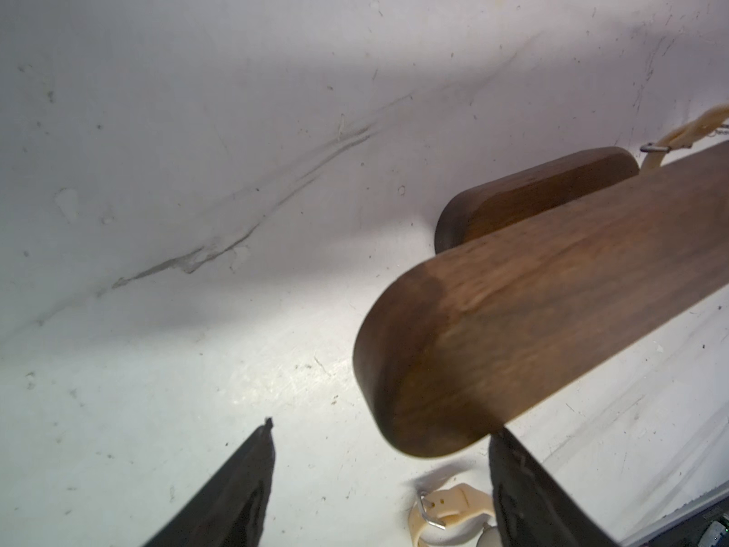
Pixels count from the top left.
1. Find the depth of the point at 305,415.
15.3cm.
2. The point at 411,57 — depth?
The camera is 13.3cm from the point at 411,57.
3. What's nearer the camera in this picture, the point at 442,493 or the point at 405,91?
It looks like the point at 405,91 is nearer.
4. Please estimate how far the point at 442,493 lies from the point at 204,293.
I get 16.8cm.
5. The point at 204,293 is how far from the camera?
13.0cm or so.
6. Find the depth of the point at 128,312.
It's 12.4cm away.
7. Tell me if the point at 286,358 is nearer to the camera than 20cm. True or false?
True
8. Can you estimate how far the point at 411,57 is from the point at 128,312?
It's about 15.1cm.
